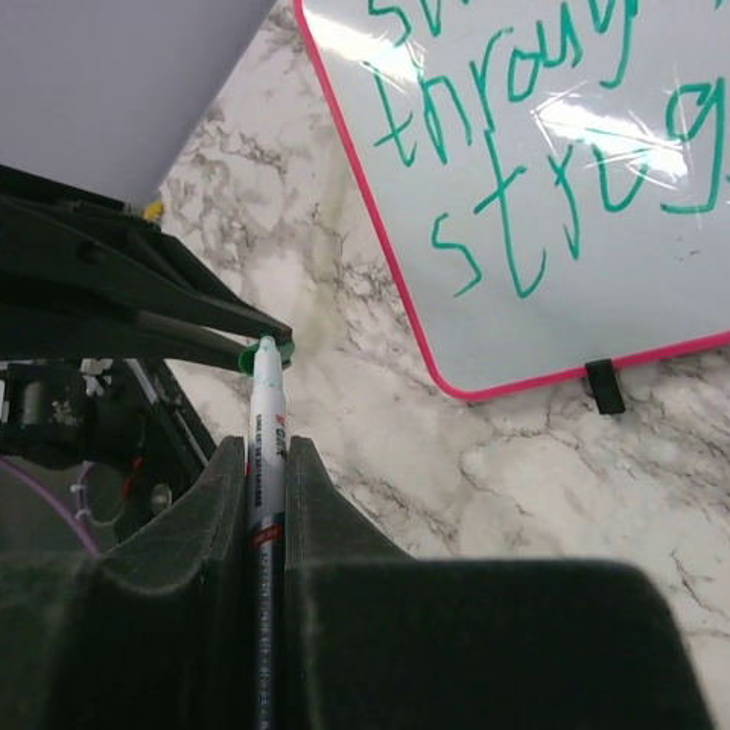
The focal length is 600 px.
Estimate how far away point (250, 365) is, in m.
0.221
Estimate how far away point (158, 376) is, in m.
0.624
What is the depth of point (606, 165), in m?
0.293
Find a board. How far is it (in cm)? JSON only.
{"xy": [566, 163], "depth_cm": 30.2}
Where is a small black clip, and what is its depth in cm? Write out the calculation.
Position in the image: (601, 373)
Edges: (598, 360), (612, 413)
Size in pixels = √((612 − 598)² + (413 − 360)²) = 55 px
Real size ≈ 3.0 cm
Distance from the camera = focal length × real size / size in pixels = 600 × 3.0 / 55 = 32.7 cm
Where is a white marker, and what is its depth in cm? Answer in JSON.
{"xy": [266, 432], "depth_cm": 14.2}
